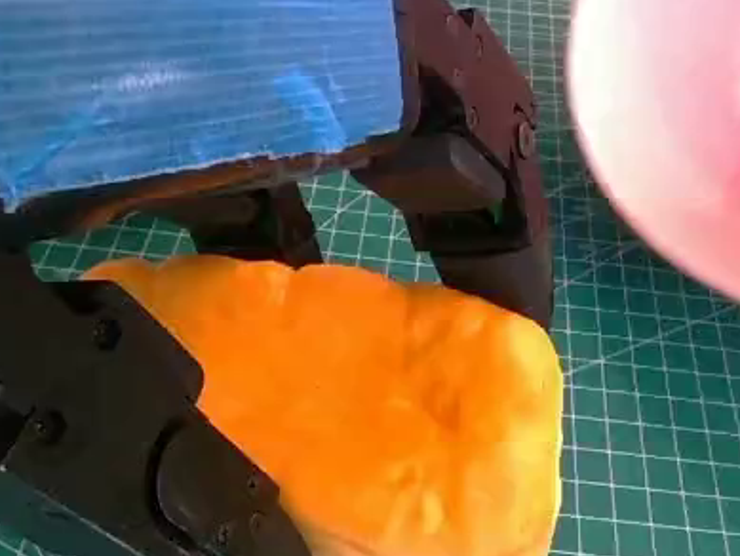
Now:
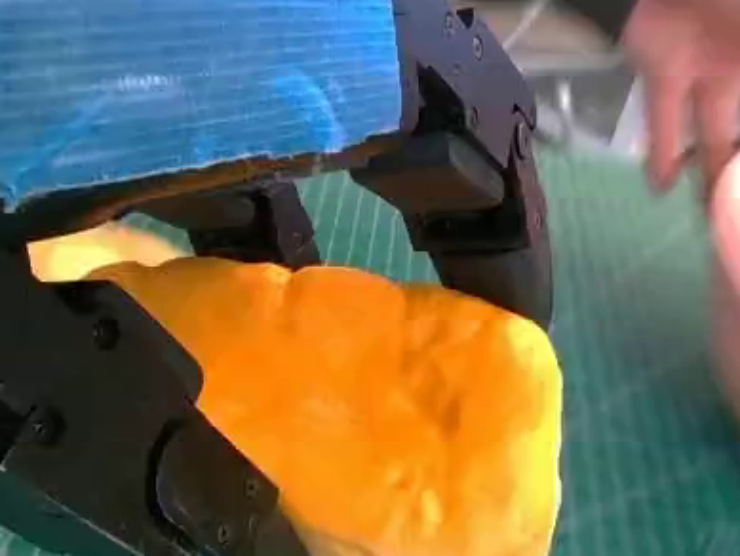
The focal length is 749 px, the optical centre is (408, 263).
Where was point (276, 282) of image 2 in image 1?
moved
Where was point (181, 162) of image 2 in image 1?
on the gripper
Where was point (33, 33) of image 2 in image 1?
on the gripper
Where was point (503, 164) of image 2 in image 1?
on the gripper
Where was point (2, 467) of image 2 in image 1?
on the gripper
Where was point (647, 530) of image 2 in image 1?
out of view
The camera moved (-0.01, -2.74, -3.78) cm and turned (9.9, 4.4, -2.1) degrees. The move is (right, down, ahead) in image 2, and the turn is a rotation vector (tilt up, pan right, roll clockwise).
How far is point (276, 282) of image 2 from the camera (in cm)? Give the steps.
Same point in image 1: it moved, so can't triangulate
Depth by eye ≈ 12.6 cm
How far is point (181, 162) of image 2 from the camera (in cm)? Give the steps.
Same point in image 1: it moves with the camera, so can't triangulate
Depth by eye ≈ 6.2 cm
